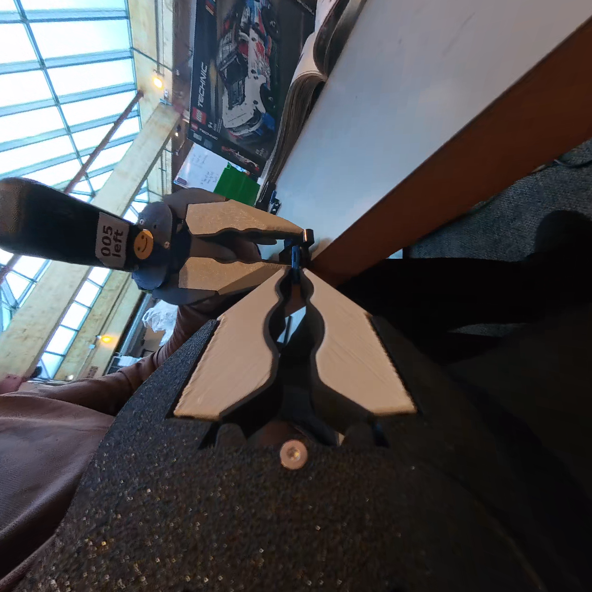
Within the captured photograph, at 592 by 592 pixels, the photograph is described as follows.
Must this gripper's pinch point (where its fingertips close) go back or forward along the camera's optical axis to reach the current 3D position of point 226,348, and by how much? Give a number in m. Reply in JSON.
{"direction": "back", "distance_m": 0.070}

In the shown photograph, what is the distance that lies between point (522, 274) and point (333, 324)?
0.472 meters

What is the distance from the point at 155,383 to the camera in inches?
2.80

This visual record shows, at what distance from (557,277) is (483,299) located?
0.157m

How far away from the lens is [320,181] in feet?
0.655

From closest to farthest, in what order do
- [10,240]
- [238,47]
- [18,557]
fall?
[10,240] < [18,557] < [238,47]

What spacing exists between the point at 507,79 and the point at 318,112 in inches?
11.57

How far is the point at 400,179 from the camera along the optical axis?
99mm

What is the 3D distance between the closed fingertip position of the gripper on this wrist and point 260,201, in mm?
336

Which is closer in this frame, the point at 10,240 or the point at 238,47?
the point at 10,240

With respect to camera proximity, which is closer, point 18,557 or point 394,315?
point 18,557

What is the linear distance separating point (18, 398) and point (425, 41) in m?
0.476

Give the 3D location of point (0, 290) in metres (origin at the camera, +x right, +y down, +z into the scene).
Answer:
(-5.373, -0.104, 4.516)

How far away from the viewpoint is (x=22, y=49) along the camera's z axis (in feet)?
12.821

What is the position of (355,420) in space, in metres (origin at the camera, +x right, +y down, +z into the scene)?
(0.015, 0.033, 0.065)

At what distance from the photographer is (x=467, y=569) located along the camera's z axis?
0.125 ft

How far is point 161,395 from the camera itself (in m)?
0.067

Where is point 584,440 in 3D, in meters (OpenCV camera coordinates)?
(0.108, 0.054, 0.093)

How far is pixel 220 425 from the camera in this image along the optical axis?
6.2 cm

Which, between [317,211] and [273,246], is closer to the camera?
[317,211]

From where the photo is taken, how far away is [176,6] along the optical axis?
175.22 inches

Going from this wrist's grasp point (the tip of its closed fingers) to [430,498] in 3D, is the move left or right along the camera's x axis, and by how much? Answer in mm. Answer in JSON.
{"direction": "right", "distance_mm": 25}

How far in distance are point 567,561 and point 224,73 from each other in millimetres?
898

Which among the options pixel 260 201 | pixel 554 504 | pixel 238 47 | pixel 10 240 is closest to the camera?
pixel 554 504

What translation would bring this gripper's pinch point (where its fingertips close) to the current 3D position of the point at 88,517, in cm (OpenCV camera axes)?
(-3.8, 5.5, -10.7)

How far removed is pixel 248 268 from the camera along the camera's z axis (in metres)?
0.167
